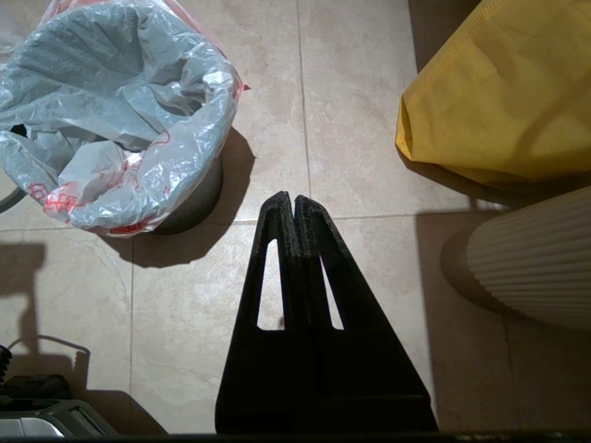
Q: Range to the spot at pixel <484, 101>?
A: ~537 millimetres
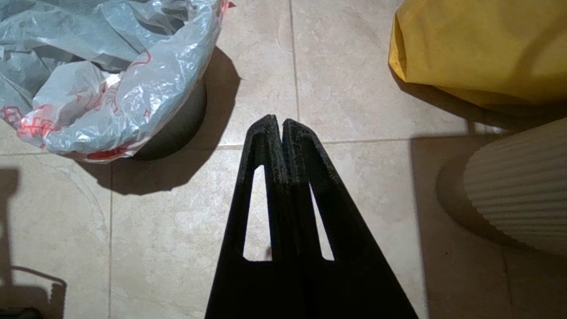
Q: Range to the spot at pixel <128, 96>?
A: ~403 millimetres
